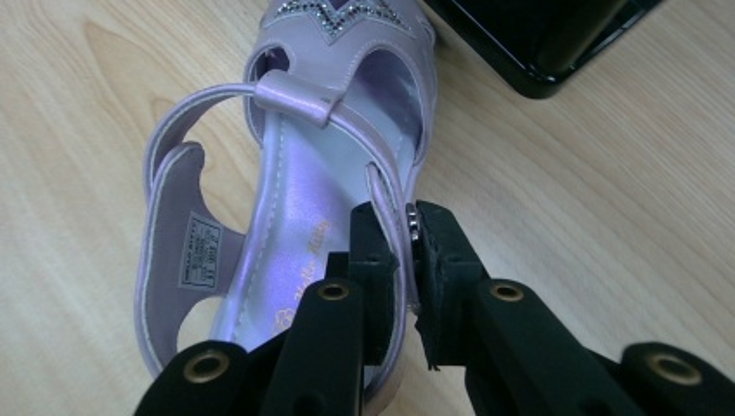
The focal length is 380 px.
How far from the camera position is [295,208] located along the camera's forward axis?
117mm

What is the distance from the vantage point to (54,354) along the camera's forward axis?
147 mm

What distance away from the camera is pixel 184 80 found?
173 mm

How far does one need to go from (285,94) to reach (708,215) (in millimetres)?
175

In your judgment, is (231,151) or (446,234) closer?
(446,234)

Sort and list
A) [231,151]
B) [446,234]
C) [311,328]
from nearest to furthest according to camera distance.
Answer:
[311,328]
[446,234]
[231,151]

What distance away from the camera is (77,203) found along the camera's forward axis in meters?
0.16

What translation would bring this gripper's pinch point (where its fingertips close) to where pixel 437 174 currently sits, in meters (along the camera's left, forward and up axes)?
(-0.022, 0.048, 0.023)

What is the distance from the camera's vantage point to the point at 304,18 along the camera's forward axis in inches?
3.83

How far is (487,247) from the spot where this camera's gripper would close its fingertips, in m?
0.06

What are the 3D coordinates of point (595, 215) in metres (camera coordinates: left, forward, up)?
(-0.095, 0.154, -0.003)

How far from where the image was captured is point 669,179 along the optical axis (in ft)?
0.52

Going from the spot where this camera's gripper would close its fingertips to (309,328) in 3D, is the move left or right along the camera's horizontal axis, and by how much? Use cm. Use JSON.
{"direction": "left", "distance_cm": 1.9}

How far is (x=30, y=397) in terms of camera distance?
5.64 inches

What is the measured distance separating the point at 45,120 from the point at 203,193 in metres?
0.08

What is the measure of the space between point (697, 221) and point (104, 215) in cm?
24.7

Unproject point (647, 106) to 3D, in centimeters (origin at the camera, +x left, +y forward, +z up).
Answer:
(-12.4, 16.5, 4.5)

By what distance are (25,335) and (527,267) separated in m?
0.20

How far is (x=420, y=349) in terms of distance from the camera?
5.65 inches

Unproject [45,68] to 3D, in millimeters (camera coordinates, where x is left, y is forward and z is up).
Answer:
(149, 174, 65)

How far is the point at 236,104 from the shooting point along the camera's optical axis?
0.556 feet

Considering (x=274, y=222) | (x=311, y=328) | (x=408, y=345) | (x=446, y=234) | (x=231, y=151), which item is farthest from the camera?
(x=231, y=151)

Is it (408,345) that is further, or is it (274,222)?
(408,345)

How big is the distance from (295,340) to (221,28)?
170mm

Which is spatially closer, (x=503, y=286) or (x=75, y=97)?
(x=503, y=286)

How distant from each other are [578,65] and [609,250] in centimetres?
7.8

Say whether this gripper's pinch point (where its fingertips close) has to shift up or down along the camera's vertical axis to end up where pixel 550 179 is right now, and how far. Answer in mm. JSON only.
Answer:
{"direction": "up", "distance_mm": 21}
